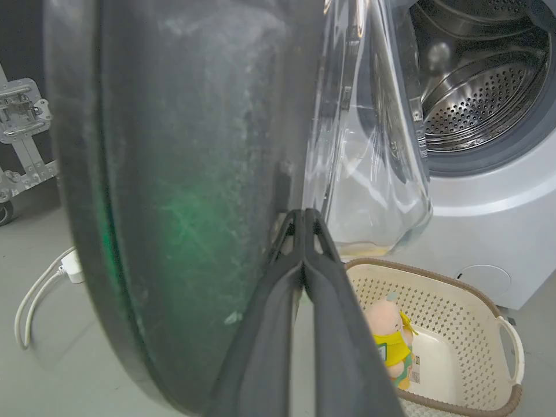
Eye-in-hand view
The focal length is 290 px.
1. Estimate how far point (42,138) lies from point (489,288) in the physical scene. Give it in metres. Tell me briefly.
The straight-line distance between point (489,288) and point (42,138) is 1.158 m.
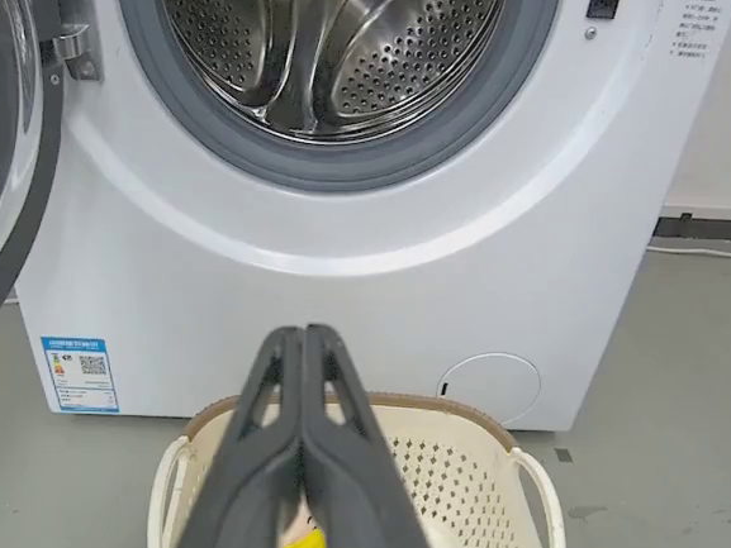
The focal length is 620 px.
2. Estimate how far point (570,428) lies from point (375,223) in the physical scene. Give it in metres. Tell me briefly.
The straight-line distance between point (375,223) and point (570,428) is 0.399 m.
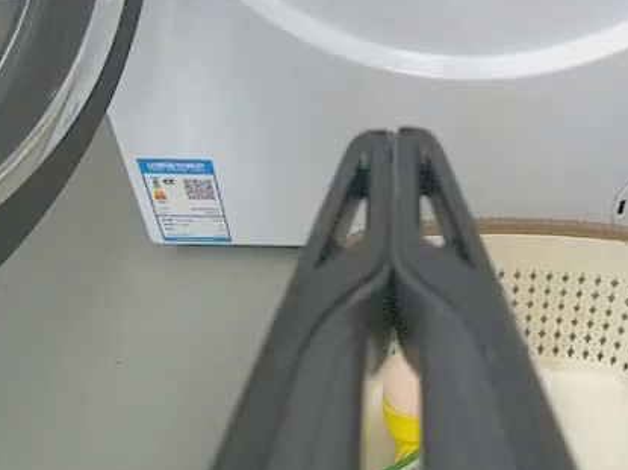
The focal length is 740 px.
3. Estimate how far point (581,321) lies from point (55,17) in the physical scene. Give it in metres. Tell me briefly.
The straight-line distance between point (55,17) and point (581,321) is 0.459 m.
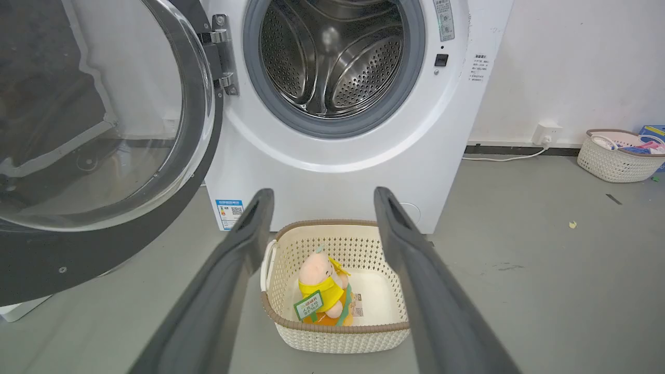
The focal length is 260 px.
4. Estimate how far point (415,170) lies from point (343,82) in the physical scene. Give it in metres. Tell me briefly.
The straight-line distance between point (343,82) and point (415,170) is 0.433 m.
